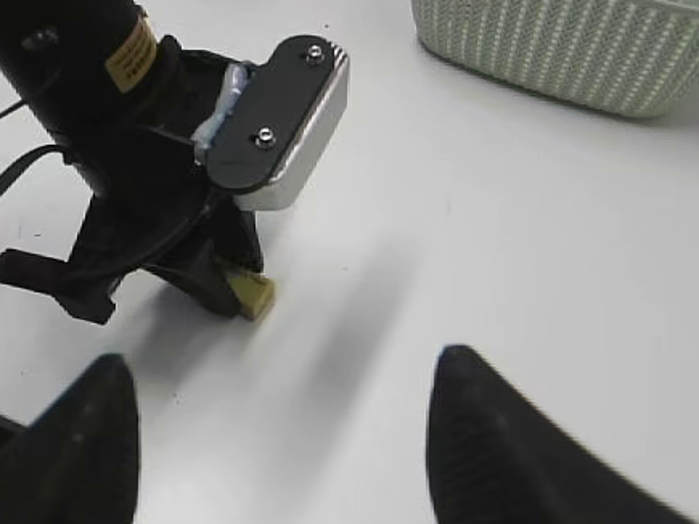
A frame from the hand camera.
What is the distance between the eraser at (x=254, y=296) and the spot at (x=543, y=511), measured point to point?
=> The Euclidean distance from the eraser at (x=254, y=296) to the spot at (x=543, y=511) measures 309 mm.
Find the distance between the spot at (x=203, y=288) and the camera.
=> The distance from the camera to the spot at (x=203, y=288) is 346 mm.
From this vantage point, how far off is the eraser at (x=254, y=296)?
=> The image puts the eraser at (x=254, y=296) at a depth of 381 mm.
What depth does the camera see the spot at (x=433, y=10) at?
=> From the lens, the spot at (x=433, y=10) is about 494 mm away.
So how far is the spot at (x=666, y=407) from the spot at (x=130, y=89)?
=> The real-world distance between the spot at (x=666, y=407) and the spot at (x=130, y=89) is approximately 276 mm.
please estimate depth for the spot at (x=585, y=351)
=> The depth of the spot at (x=585, y=351) is 393 mm.
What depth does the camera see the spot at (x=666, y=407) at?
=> From the viewpoint of this photo, the spot at (x=666, y=407) is 377 mm away.
